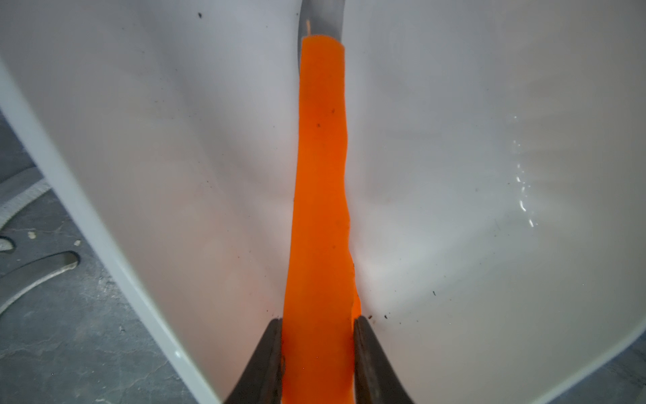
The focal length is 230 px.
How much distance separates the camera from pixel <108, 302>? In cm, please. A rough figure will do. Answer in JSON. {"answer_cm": 14}
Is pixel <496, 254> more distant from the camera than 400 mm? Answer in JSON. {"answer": false}
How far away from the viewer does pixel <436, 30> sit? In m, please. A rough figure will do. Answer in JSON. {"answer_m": 0.15}
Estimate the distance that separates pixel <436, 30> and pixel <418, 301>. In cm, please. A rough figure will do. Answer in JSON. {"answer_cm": 18}
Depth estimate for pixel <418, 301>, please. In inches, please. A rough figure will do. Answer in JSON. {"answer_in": 7}
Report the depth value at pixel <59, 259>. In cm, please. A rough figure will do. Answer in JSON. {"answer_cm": 13}
